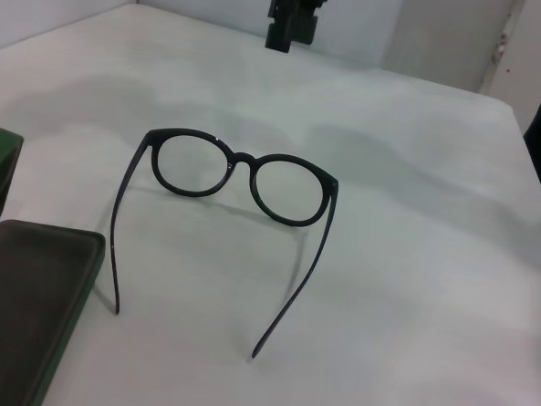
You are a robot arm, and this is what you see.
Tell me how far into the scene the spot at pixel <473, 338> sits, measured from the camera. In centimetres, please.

Maybe 35.4 cm.

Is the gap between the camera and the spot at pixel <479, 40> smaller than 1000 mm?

no

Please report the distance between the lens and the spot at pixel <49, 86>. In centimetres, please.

Somewhere near 54.2 cm.

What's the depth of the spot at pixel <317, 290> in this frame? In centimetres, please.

Around 36.3 cm.

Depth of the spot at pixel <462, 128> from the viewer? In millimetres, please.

About 676 mm.

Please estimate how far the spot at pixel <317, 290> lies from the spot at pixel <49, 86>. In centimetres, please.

approx 34.9 cm

